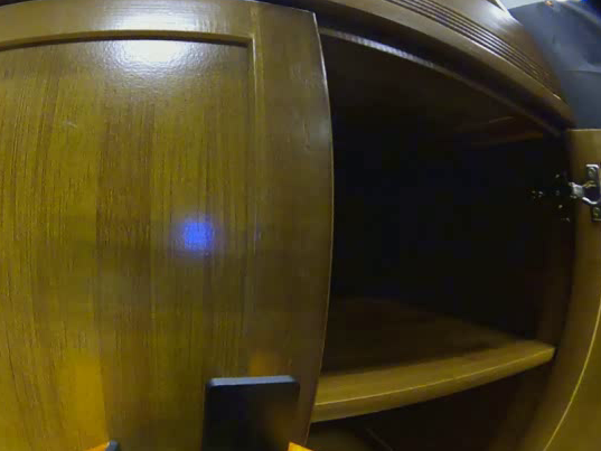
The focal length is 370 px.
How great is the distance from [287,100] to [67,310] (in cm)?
12.5

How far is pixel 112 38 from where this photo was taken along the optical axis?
10.7cm

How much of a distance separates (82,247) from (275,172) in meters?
0.077

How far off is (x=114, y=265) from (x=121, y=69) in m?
0.084

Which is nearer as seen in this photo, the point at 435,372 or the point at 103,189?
the point at 103,189

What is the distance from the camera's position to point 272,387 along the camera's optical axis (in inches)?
3.84

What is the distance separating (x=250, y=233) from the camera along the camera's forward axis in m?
0.132

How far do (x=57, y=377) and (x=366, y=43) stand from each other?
0.226 meters

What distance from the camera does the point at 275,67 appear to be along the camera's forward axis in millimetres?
137

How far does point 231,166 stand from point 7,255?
9.1 cm

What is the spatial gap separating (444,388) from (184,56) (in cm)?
22.4

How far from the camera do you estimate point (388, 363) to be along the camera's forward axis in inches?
8.13

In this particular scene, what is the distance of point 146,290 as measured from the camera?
11.7 centimetres

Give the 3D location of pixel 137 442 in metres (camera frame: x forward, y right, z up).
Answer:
(0.110, -0.063, -0.101)

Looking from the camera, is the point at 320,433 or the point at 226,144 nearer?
the point at 226,144

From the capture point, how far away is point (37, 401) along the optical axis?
0.096 metres

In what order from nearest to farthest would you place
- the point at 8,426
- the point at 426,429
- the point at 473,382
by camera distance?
the point at 8,426, the point at 473,382, the point at 426,429

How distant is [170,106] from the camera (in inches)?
4.70

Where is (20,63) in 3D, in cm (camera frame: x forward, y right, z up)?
(9.1, -9.4, 7.8)

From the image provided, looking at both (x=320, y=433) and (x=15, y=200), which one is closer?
(x=15, y=200)

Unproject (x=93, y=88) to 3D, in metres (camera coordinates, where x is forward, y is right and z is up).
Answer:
(0.106, -0.068, 0.060)

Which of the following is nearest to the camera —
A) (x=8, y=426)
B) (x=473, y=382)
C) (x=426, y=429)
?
(x=8, y=426)

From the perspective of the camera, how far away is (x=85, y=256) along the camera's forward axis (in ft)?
0.353
